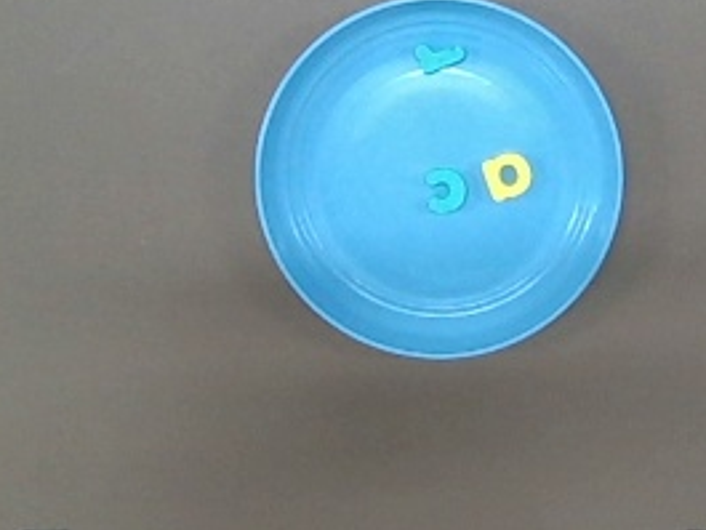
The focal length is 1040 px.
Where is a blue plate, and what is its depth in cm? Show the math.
Pixel: (435, 153)
Edges: (311, 48), (567, 304)
Size in pixels = sqrt((567 - 311)**2 + (304 - 48)**2) = 362 px
Actual size ~ 19.5 cm
Depth = focal length * actual size / size in pixels = 1040 * 19.5 / 362 = 56.0 cm
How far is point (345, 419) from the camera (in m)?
0.60
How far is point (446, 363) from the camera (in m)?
0.59
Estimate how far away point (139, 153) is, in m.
0.58
